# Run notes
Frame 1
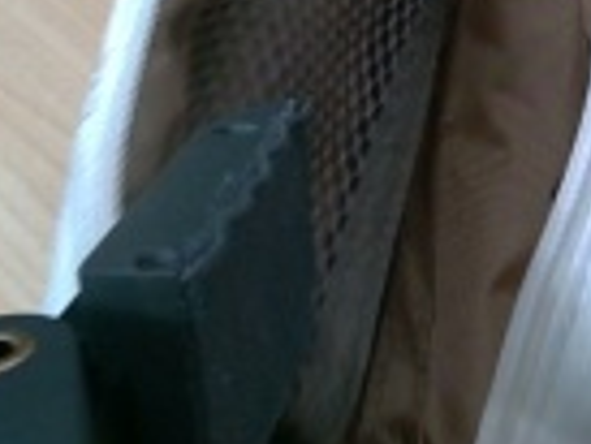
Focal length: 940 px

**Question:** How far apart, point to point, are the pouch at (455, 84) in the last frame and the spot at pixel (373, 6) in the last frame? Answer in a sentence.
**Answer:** From the pouch at (455, 84) in the last frame to the spot at pixel (373, 6) in the last frame it is 3.3 centimetres.

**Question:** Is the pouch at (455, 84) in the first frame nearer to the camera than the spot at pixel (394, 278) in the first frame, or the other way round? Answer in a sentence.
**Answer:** Looking at the spot at pixel (394, 278) in the first frame and the pouch at (455, 84) in the first frame, what sits nearer the lens is the spot at pixel (394, 278) in the first frame.

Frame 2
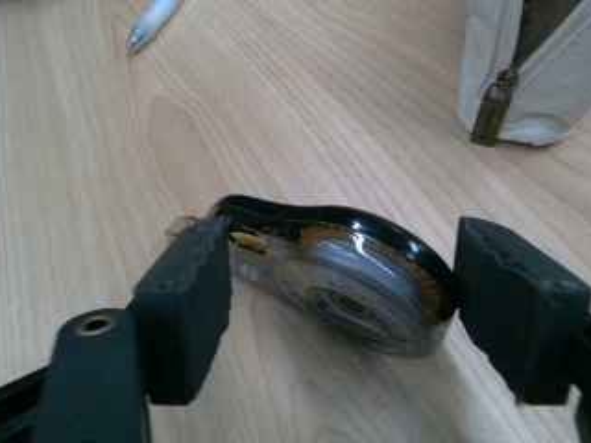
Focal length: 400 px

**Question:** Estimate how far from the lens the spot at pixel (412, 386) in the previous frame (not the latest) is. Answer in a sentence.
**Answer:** Measured from the camera, the spot at pixel (412, 386) in the previous frame (not the latest) is 16.5 centimetres away.

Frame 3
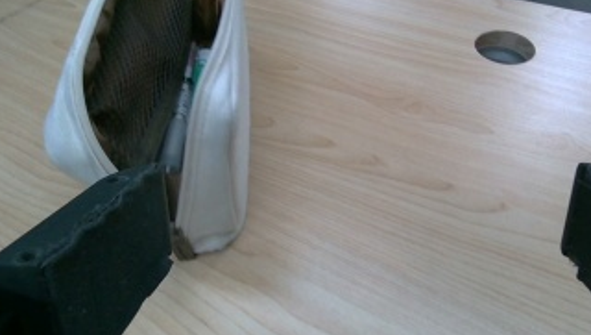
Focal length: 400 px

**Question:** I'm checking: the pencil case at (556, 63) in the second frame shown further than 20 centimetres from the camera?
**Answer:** no

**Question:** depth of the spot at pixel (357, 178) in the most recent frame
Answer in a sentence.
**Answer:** From the lens, the spot at pixel (357, 178) in the most recent frame is about 25.9 centimetres away.

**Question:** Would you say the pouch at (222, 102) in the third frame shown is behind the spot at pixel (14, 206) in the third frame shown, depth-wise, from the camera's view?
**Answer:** no

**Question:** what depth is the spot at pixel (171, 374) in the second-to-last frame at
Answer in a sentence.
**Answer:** Along the camera's viewing axis, the spot at pixel (171, 374) in the second-to-last frame is 6.9 centimetres out.

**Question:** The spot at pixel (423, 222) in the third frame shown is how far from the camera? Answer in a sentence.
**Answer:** The spot at pixel (423, 222) in the third frame shown sits 23.3 centimetres from the camera.

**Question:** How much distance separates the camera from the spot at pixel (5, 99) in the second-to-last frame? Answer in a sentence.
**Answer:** The depth of the spot at pixel (5, 99) in the second-to-last frame is 22.6 centimetres.

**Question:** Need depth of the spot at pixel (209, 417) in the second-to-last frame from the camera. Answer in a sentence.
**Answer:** Relative to the camera, the spot at pixel (209, 417) in the second-to-last frame sits at a depth of 11.5 centimetres.

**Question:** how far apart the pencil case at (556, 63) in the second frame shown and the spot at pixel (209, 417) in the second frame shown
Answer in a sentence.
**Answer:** As the crow flies, the pencil case at (556, 63) in the second frame shown to the spot at pixel (209, 417) in the second frame shown is 15.4 centimetres.

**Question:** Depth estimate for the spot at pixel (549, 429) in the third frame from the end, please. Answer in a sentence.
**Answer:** The camera is separated from the spot at pixel (549, 429) in the third frame from the end by 10.8 centimetres.

